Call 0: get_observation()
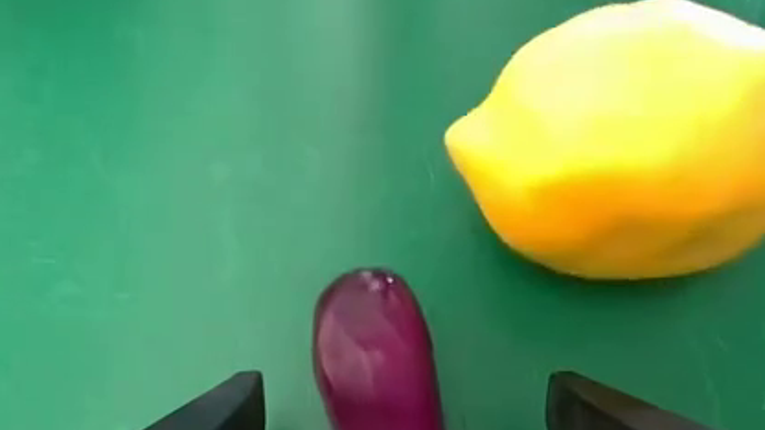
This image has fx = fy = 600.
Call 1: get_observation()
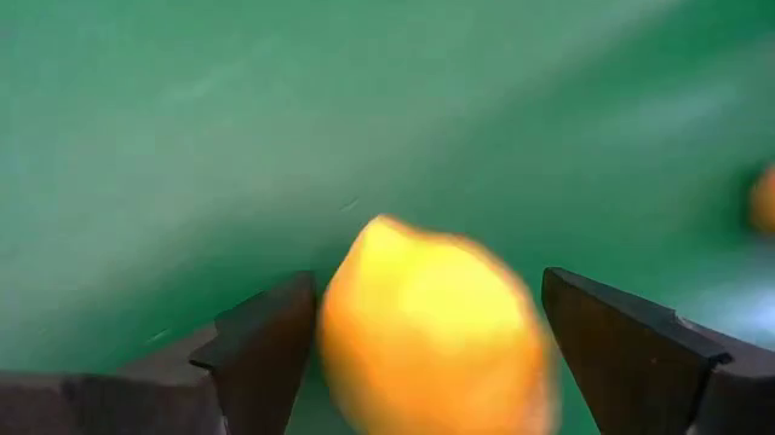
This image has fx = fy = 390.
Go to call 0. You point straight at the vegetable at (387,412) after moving 0.4cm left and 0.0cm down.
